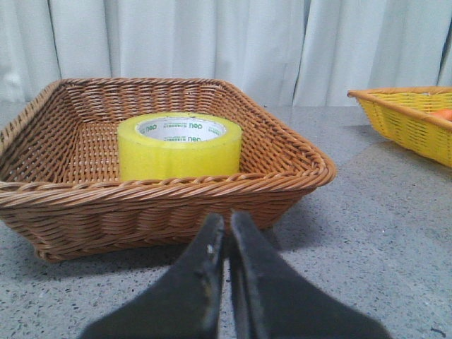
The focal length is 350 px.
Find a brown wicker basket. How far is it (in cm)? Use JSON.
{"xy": [65, 199], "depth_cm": 19.0}
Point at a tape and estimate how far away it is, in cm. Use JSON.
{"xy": [162, 146], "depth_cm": 26.7}
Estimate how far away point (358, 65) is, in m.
0.718
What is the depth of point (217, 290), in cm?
6.9
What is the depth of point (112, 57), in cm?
60.3
